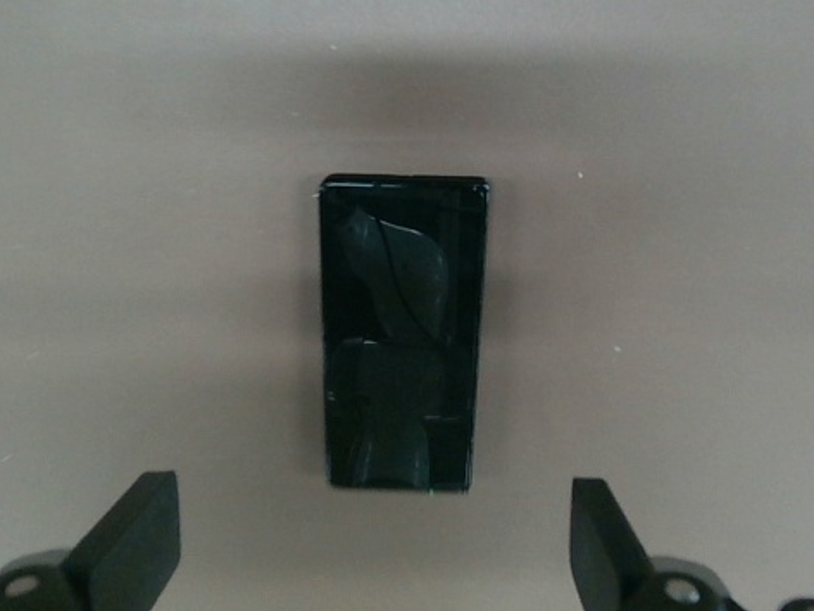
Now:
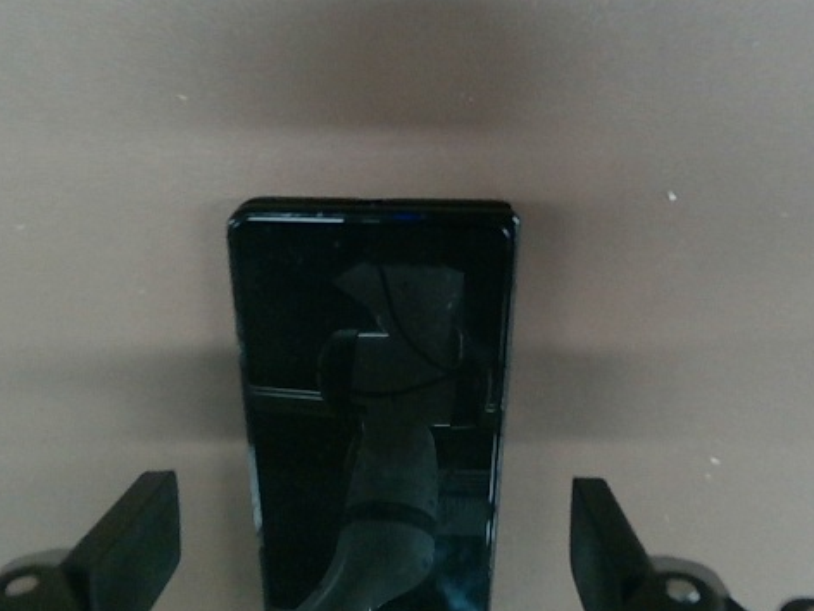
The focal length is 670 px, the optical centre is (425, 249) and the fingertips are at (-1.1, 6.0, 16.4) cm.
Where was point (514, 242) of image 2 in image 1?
[486, 202]
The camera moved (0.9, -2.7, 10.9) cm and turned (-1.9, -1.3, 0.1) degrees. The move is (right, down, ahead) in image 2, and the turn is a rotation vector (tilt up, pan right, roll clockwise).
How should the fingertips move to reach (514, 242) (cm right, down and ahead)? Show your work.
Same point in image 1: (486, 202)
Lens distortion: small
With the camera's turn undone = (486, 202) rotated by (1.9, 1.3, -0.1) degrees = (501, 179)
Shift in y = 179 - 242 = -63 px
Pixels from centre = 179 - 249 = -70 px
Depth = (focal length * move down - pixels from centre * move ahead) / shift = (670 * (-2.7) - (-70) * 10.9) / (-63) = (-1809 - (-763)) / (-63) = -1046 / (-63) = 16.6 cm
Right of the camera = (x - centre x) * depth / focal length = (514 - 425) * 16.6 / 670 = 2.2 cm
Down from the camera = (y - centre y) * depth / focal length = (242 - 249) * 16.6 / 670 = -0.2 cm
Offset = (right, down, depth) - fingertips = (2.2, -0.2, 16.6) - (-1.1, 6.0, 16.4) = (3.3, -6.2, 0.2) cm
Is that point where the fingertips would close? no
